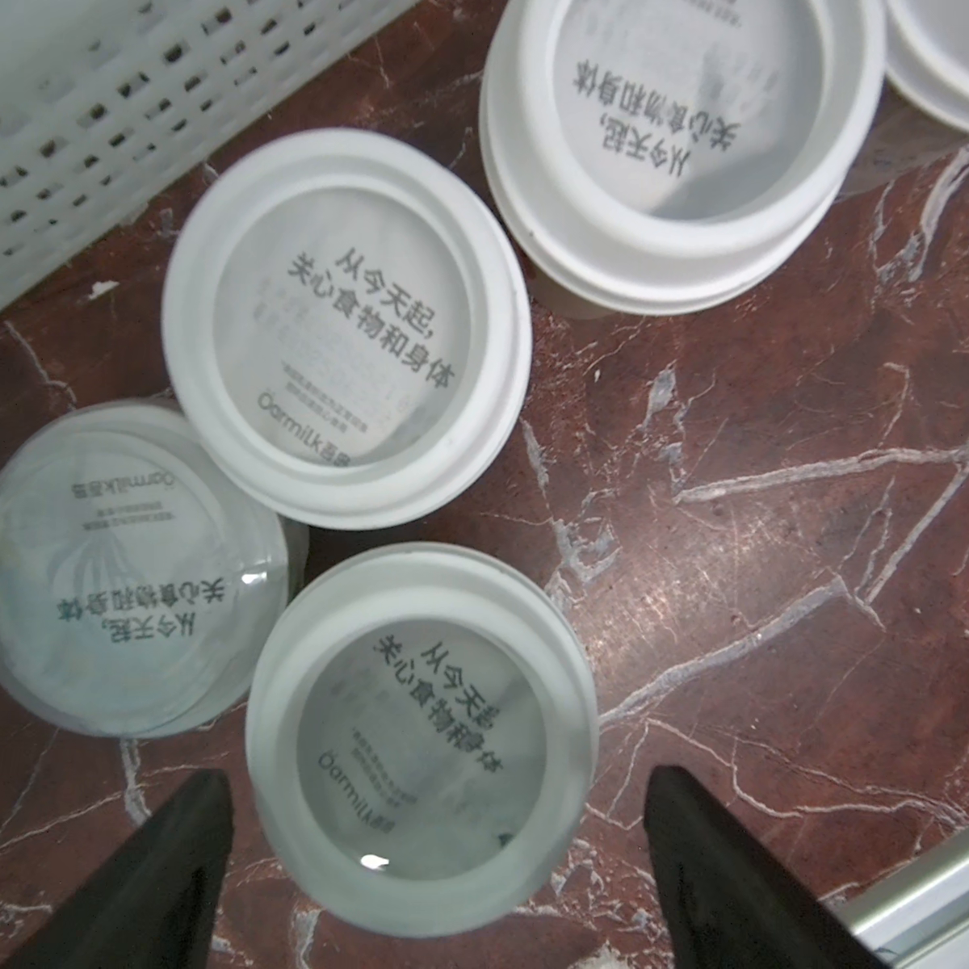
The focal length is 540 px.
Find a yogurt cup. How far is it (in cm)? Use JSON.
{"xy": [343, 287], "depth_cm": 10.8}
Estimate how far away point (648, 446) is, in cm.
17.6
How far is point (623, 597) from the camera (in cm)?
17.9
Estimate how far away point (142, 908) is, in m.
0.068
